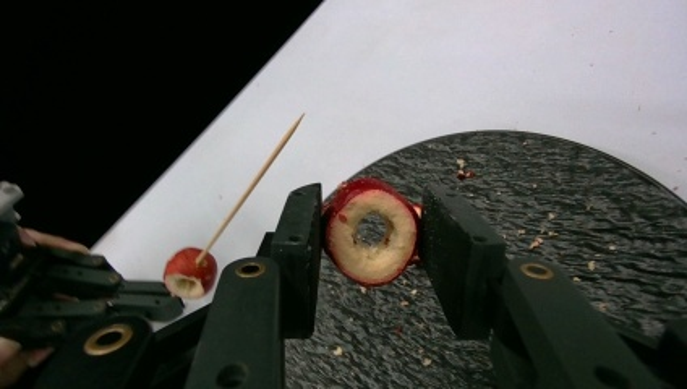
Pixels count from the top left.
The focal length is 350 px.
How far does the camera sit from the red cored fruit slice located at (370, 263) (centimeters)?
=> roughly 10.1 cm
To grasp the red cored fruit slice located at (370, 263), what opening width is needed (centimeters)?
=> roughly 2.9 cm
